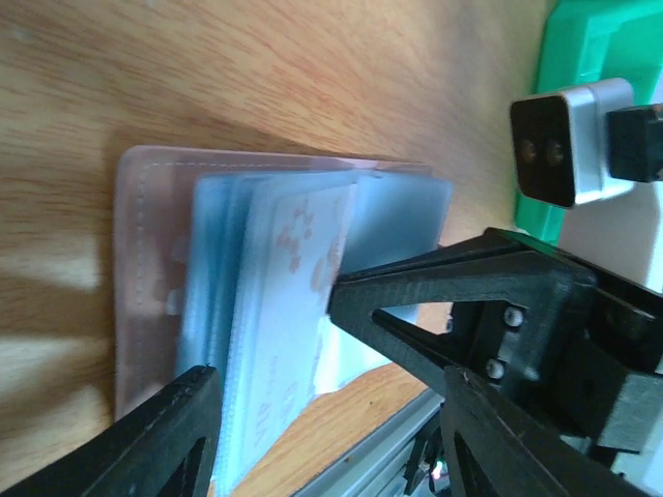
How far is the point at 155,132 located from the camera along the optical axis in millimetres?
84

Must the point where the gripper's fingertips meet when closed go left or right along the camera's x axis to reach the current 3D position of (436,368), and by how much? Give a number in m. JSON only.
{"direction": "right", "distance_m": 0.038}

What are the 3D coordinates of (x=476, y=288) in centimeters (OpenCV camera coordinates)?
(4.9, 1.4, 13.5)

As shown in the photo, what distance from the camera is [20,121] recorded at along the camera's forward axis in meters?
0.065

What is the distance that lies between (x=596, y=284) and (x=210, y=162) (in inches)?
5.11

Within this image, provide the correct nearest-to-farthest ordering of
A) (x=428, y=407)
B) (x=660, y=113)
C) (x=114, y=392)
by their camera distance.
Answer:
(x=114, y=392) → (x=660, y=113) → (x=428, y=407)

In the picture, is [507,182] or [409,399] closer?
[409,399]

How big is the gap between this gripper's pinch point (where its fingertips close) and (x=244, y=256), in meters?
0.037

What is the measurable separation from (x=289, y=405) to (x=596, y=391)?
0.099 m

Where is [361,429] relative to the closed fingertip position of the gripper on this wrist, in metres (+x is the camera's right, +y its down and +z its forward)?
(0.020, 0.079, 0.154)

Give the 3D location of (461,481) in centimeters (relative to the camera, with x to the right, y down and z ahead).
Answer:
(2.8, 5.0, 8.5)

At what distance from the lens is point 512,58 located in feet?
0.866

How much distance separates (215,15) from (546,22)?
0.307 m

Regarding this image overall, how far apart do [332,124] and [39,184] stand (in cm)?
8.5

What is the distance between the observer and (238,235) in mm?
95

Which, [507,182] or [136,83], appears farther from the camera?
[507,182]

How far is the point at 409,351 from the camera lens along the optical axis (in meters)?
0.147

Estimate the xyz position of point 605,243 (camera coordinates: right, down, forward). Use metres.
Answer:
(0.101, -0.001, 0.146)

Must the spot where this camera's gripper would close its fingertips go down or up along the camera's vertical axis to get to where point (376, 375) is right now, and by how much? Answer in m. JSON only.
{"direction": "down", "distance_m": 0.043}

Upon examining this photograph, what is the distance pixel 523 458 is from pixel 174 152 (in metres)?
0.087

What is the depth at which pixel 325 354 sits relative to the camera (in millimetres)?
158

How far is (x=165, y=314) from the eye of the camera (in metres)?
0.095

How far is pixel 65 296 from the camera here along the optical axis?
0.080 meters

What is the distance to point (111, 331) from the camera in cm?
9.0

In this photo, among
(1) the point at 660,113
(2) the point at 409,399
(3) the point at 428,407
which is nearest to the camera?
(1) the point at 660,113

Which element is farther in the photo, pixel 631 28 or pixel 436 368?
pixel 631 28

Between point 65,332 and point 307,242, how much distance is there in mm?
64
